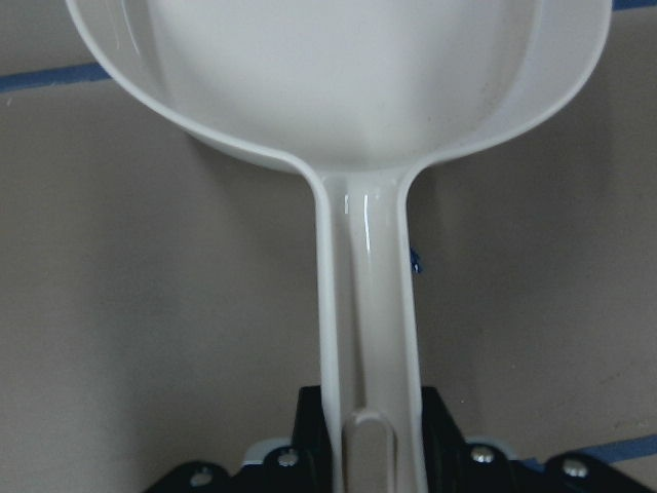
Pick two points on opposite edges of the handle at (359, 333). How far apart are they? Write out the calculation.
Physical size ~ 2.9 cm
Edges: (320, 336), (415, 331)
Apparent size = sqrt((415 - 320)**2 + (336 - 331)**2) = 95 px
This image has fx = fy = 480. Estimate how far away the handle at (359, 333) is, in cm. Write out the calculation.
Depth = focal length * physical size / apparent size = 480 * 2.9 / 95 = 14.7 cm
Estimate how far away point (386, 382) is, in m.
0.148
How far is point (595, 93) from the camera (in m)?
0.257
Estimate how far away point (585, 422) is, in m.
0.242
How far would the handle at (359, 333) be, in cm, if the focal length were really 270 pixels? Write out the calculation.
Depth = focal length * physical size / apparent size = 270 * 2.9 / 95 = 8.2 cm
